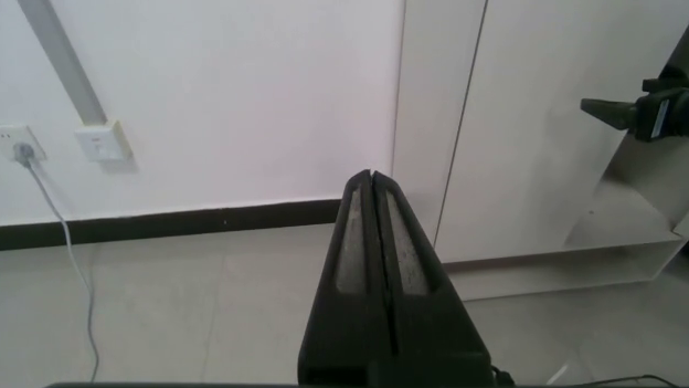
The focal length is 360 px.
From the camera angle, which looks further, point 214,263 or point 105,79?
point 214,263

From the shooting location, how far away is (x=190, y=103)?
556 mm

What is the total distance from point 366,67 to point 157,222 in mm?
466

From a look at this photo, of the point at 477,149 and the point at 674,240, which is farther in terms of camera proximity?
the point at 674,240

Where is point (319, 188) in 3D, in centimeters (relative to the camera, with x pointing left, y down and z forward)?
(4.7, -1.1, 68.2)

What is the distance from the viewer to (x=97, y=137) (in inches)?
21.48

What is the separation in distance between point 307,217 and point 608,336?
549mm

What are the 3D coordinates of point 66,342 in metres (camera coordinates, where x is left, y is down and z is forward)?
(0.443, 0.237, 0.564)

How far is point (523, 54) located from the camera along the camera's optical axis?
33.9 centimetres

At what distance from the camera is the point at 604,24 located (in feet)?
1.100

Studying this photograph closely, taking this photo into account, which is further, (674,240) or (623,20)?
(674,240)

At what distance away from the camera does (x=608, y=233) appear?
0.581 metres

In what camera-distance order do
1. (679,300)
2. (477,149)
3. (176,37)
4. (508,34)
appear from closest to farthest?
(508,34), (477,149), (176,37), (679,300)

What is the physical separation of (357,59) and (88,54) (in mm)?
380

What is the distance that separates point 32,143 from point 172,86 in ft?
0.803

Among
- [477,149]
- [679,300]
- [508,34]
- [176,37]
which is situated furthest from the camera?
[679,300]

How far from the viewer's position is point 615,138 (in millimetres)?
430

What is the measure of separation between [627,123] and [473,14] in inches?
6.17

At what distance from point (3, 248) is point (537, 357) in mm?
942

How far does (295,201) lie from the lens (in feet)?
2.259

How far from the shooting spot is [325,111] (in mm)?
594

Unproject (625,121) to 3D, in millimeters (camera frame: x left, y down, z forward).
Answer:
(-231, -60, 295)

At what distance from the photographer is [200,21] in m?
0.495
